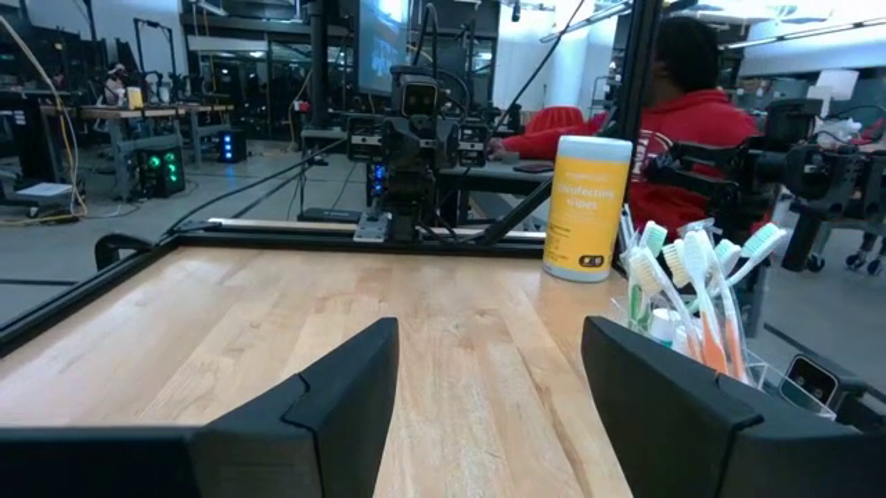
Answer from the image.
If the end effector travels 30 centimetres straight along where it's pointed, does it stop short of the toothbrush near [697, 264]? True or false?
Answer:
False.
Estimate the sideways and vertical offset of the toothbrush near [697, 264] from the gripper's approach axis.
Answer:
To center the toothbrush near [697, 264] on the tool axis, the gripper moves 6.3 inches to the right and 2.2 inches down.
